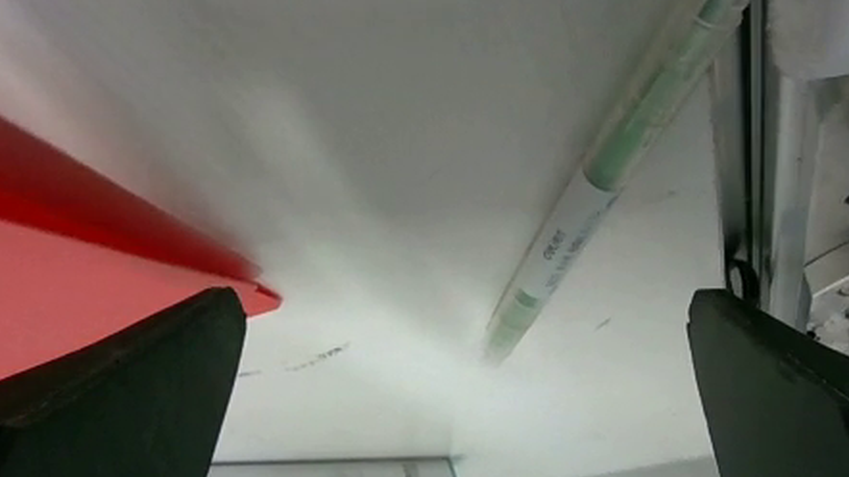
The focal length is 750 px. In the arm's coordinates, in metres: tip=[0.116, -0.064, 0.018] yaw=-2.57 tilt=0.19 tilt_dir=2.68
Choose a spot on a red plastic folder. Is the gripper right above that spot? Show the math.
Red plastic folder: pixel (16, 258)
Where the gripper would land: (455, 207)
Gap right in the picture ~ -0.088 m
Gap up in the picture ~ 0.008 m (measured parallel to the ground, though from here the point appears below the landing spot)
Picture right, in the arm's axes = (cos(yaw), sin(yaw)) = (cos(-2.57), sin(-2.57)) = (-0.841, -0.541)
Picture up, in the arm's axes = (-sin(yaw), cos(yaw)) = (0.541, -0.841)
Move = gap right * picture right + gap up * picture up = -0.088 * (-0.841, -0.541) + 0.008 * (0.541, -0.841) = (0.078, 0.041) m
New position = tip + move = (0.116, -0.064) + (0.078, 0.041) = (0.194, -0.023) m
Length of the move = sqrt(0.078**2 + 0.041**2) = 0.088 m
Lined up (within 0.02 m)? 0.088 >= 0.02, so no
